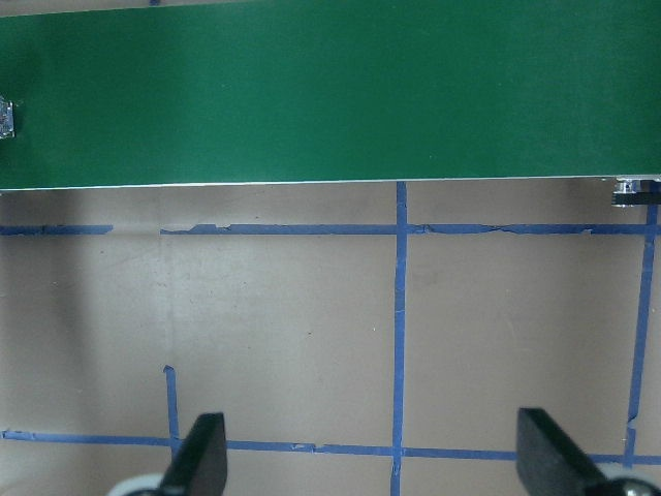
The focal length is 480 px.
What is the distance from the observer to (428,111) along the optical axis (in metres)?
0.394

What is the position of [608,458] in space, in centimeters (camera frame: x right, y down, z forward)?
(28.9, 22.0, 49.9)

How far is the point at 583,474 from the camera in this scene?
0.110 metres

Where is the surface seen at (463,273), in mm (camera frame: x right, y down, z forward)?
(131, 25, 483)

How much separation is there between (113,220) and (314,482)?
0.358 metres

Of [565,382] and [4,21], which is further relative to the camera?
[565,382]

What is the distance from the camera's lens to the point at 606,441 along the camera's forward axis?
1.629 ft

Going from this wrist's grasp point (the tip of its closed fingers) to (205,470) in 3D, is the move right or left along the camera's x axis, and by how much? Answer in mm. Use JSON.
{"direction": "left", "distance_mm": 44}

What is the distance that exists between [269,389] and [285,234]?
170 millimetres

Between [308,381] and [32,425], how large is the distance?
0.329 metres

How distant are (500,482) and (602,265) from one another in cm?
25.2

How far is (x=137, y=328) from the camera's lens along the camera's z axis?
522 mm

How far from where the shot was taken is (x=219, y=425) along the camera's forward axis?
5.46 inches

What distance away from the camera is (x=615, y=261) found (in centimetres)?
46.8

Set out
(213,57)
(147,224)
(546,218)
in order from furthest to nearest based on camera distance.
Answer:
(147,224)
(546,218)
(213,57)

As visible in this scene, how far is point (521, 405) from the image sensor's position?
498mm

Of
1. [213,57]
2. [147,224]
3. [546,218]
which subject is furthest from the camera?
[147,224]

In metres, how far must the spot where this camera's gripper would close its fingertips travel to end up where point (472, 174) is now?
0.284

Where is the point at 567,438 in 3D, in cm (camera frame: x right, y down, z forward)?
(6.1, 5.0, 12.5)

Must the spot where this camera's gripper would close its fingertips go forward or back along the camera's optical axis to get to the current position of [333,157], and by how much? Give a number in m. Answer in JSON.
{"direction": "forward", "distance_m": 0.245}

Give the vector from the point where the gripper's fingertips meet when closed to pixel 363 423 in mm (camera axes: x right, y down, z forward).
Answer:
(21, 130, 356)

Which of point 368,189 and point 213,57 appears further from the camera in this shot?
point 368,189

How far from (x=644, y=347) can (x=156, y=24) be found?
0.549 metres

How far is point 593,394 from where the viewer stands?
0.490 m

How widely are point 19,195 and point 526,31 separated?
51.8cm

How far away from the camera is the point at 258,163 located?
41.1 centimetres

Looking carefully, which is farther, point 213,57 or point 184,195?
point 184,195
